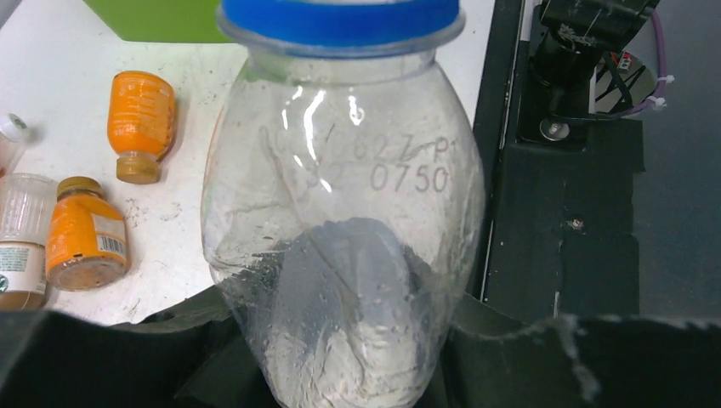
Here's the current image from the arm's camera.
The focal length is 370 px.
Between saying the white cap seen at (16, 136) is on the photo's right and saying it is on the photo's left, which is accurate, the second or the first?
the second
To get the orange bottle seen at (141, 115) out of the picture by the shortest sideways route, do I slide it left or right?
left
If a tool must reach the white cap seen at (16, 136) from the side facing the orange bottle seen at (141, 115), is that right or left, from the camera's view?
right
